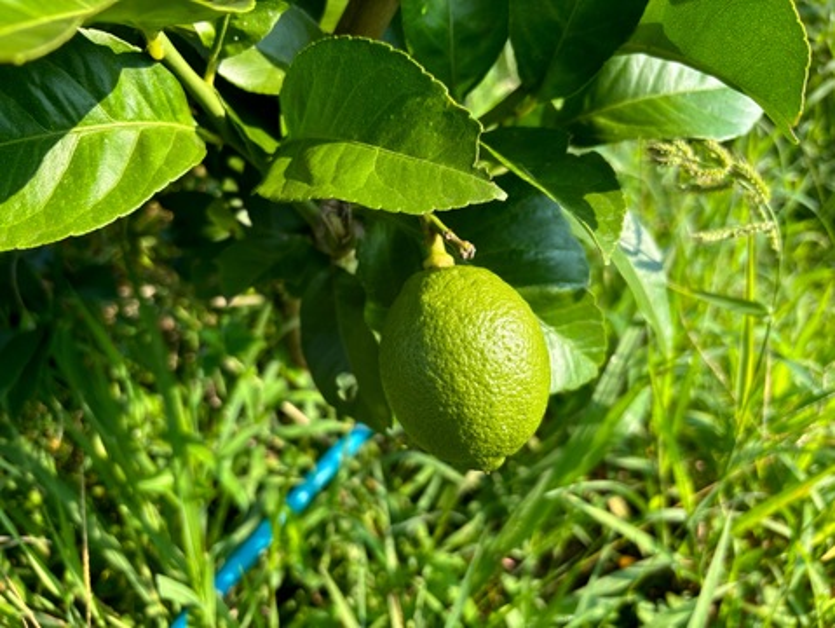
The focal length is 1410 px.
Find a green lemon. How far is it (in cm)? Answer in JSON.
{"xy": [464, 365], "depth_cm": 46.5}
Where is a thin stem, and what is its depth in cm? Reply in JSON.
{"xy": [748, 341], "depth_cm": 69.0}
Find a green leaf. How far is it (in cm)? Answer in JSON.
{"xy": [373, 133], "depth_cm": 43.2}
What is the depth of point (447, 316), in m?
0.465
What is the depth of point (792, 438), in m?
0.697
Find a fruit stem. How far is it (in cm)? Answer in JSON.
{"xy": [448, 236], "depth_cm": 47.6}
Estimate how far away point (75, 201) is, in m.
0.429
